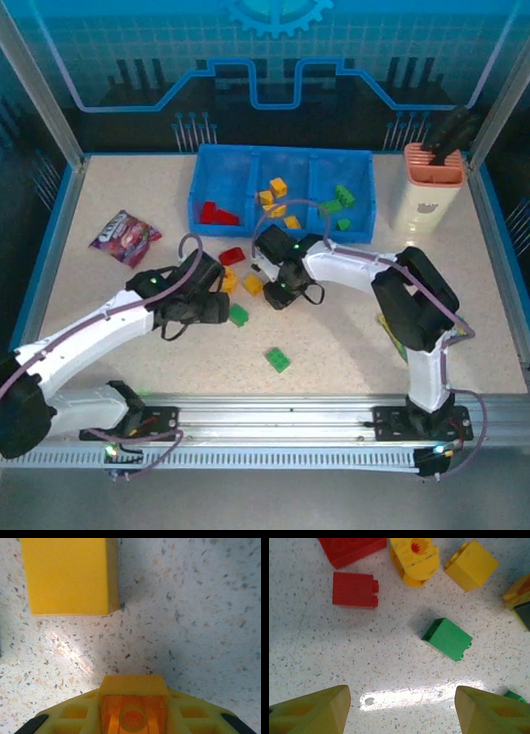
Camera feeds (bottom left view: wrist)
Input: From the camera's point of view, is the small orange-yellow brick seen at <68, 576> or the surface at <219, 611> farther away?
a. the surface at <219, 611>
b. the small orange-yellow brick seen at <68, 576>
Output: a
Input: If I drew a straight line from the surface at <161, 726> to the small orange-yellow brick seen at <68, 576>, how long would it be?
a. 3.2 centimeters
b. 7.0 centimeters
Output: b
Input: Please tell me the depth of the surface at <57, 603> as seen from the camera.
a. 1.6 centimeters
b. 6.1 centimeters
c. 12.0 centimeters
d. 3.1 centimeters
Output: b
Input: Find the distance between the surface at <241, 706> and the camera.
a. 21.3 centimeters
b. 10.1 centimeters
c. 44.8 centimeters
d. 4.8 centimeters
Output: b
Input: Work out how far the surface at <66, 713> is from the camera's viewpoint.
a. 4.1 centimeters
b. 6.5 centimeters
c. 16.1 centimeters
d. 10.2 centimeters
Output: b
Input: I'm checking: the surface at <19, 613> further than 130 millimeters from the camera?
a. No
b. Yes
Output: a
